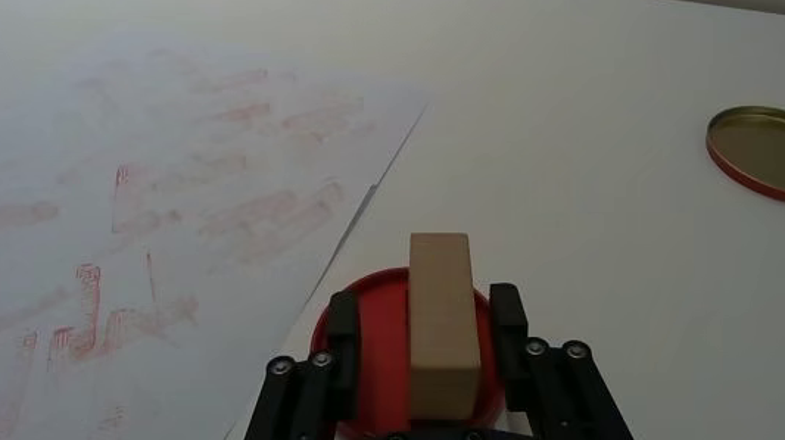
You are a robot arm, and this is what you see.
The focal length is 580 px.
From the image, the width of the block is estimated at 1.8 cm.
Based on the photo, the length of the block is estimated at 5.2 cm.
